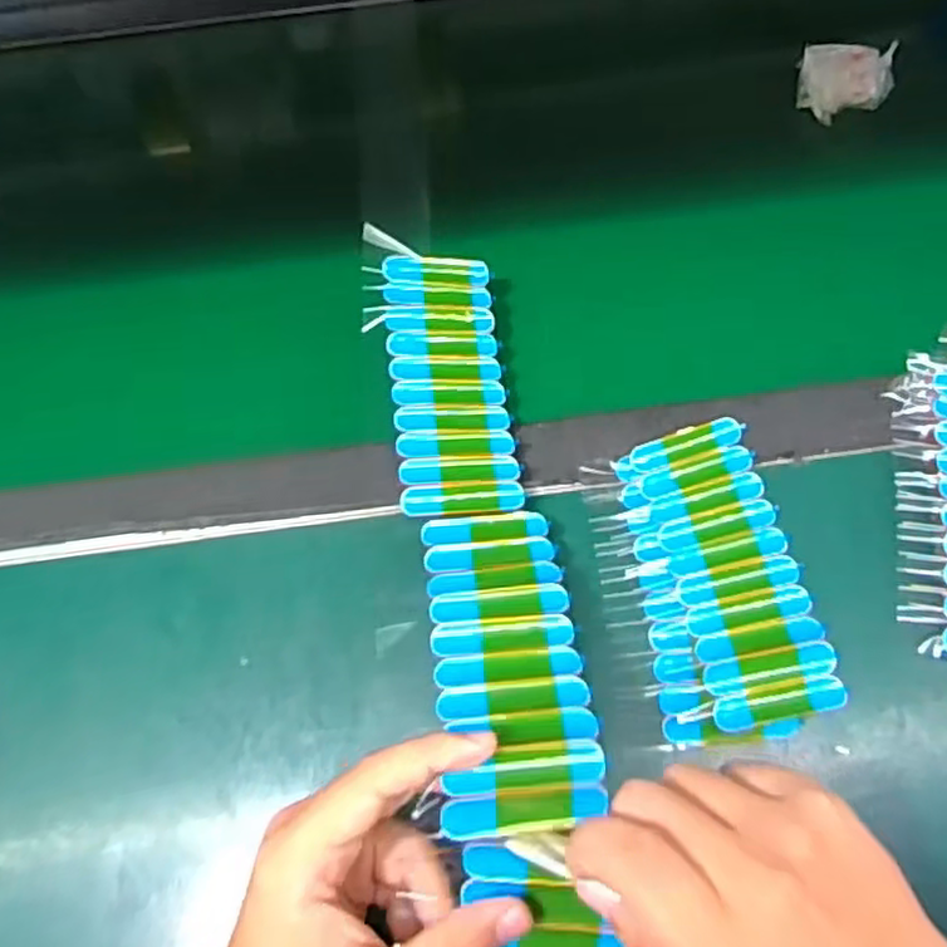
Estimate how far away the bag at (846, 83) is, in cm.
56.7
